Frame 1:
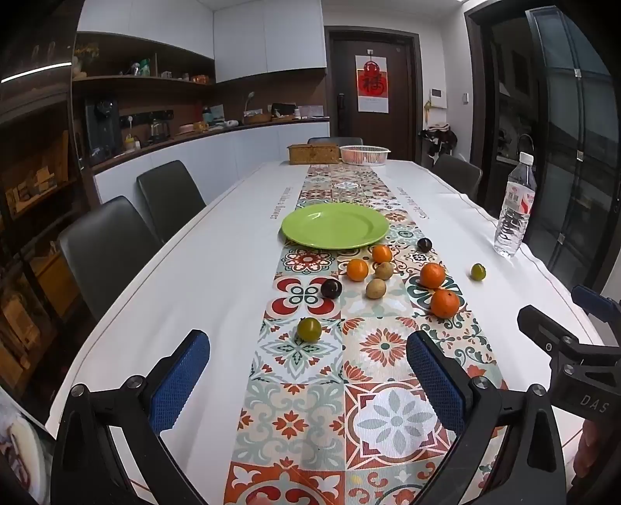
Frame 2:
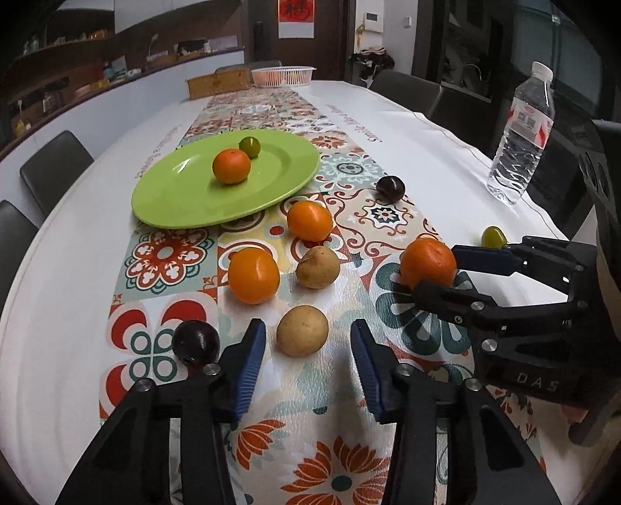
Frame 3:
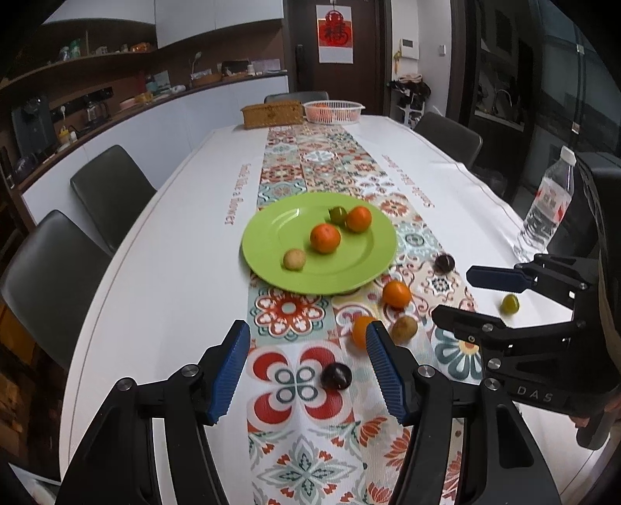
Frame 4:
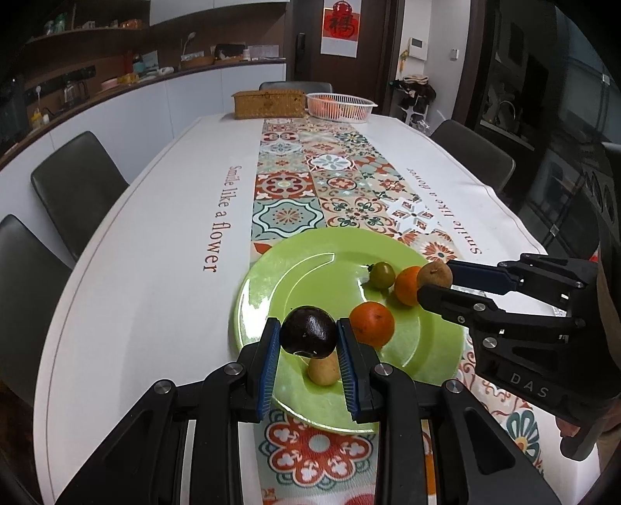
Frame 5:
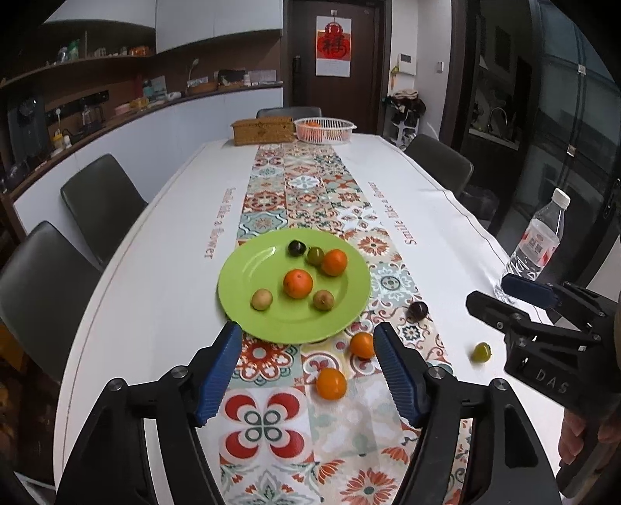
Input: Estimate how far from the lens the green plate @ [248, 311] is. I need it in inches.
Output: about 11.9 inches
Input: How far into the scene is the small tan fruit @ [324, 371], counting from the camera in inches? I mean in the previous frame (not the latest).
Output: about 6.4 inches
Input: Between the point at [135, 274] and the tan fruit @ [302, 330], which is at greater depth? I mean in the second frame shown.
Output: the point at [135, 274]
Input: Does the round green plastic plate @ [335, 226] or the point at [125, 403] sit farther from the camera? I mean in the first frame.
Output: the round green plastic plate @ [335, 226]
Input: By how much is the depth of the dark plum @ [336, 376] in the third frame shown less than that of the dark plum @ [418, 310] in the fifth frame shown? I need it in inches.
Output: 4.0 inches
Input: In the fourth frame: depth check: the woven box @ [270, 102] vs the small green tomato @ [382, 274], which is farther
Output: the woven box
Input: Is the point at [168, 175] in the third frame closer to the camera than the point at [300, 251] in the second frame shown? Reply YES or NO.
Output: NO
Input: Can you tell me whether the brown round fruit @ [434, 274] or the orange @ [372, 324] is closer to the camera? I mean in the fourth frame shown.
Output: the brown round fruit
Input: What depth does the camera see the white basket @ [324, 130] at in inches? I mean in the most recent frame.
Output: about 33.6 inches
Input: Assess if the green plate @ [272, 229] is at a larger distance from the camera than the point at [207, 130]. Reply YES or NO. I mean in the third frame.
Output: NO
